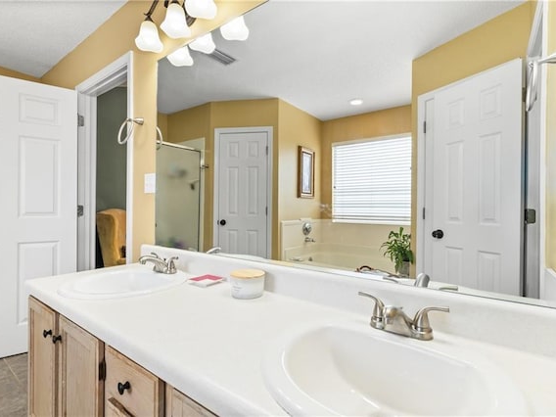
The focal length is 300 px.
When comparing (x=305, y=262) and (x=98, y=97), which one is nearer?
(x=305, y=262)

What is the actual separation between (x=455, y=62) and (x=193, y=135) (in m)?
1.20

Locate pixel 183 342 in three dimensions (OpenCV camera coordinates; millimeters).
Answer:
(-229, 324, 737)

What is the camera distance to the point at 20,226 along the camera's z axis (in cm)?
222

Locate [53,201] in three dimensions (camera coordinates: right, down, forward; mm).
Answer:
(-1733, -57, 2346)

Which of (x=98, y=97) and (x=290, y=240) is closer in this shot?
(x=290, y=240)

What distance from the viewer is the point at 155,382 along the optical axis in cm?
69

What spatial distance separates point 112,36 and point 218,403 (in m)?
2.35

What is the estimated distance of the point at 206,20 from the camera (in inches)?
59.7

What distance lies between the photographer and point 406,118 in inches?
37.6

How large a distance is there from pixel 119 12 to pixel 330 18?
1.63 metres

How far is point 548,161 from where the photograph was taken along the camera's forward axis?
739 millimetres

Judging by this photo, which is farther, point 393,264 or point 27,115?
point 27,115

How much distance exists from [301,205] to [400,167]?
0.40 m

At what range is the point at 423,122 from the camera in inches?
36.5

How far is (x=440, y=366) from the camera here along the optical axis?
665 mm

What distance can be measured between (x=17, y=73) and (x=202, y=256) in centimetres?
308

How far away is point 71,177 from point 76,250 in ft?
1.91

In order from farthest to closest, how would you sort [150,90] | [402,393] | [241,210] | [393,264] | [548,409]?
1. [150,90]
2. [241,210]
3. [393,264]
4. [402,393]
5. [548,409]

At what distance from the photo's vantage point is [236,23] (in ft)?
4.50

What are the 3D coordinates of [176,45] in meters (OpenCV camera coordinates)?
(-0.55, -0.89, 1.66)

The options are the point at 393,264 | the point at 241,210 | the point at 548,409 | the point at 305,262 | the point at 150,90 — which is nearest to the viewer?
the point at 548,409

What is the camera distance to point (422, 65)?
932mm
